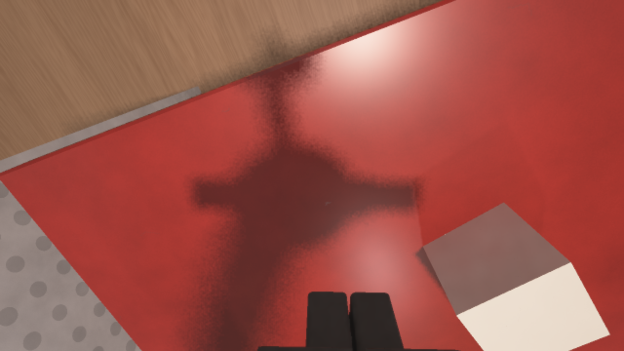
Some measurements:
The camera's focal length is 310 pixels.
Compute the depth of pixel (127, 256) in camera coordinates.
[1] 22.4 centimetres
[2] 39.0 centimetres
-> 1
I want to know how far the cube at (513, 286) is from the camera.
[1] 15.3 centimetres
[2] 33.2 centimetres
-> 1
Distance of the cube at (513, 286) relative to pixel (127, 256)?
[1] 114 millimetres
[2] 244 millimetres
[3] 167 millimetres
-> 2
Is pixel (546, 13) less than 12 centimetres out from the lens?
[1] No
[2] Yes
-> 1
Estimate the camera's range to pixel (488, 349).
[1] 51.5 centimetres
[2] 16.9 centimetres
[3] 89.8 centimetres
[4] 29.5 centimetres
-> 2
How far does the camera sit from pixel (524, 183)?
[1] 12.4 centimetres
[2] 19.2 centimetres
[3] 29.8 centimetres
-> 2
